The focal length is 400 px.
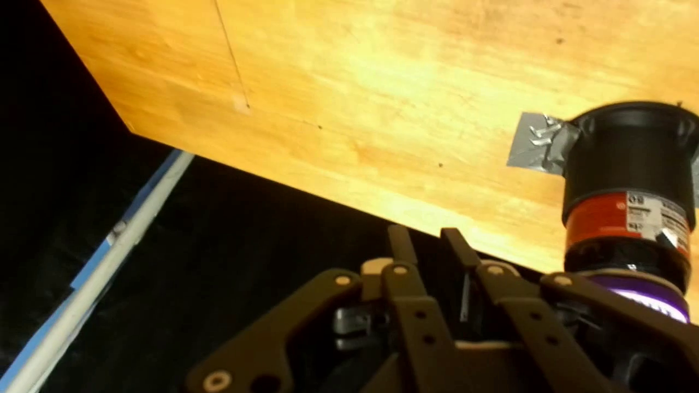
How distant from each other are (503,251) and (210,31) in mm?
414

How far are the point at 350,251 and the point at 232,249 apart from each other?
9.28 inches

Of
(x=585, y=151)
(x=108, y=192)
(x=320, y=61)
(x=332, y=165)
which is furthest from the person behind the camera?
(x=108, y=192)

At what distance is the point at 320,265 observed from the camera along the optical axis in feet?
2.465

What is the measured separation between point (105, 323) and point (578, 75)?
842 millimetres

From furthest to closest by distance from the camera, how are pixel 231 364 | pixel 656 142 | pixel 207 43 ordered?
pixel 207 43 → pixel 656 142 → pixel 231 364

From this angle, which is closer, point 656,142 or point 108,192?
point 656,142

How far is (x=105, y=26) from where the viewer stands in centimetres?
42.9

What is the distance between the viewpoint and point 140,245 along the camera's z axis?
2.703 feet

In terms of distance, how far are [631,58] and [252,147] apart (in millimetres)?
410

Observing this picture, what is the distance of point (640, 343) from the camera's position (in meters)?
0.113

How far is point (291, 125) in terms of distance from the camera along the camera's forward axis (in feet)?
1.482

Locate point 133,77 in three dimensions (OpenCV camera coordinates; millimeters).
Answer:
(-265, -149, 491)

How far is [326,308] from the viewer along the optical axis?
0.109 meters

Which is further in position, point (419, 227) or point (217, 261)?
point (217, 261)

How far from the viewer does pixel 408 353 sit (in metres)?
0.081

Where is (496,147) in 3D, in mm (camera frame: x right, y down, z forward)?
(134, -47, 366)

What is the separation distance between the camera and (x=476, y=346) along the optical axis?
0.097 m

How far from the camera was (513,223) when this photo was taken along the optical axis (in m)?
0.453

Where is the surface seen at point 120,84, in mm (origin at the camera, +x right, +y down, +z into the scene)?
(-298, -148, 519)

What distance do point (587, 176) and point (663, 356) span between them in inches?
8.22

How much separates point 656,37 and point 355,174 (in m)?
0.308

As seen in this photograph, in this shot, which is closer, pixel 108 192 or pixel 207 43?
pixel 207 43
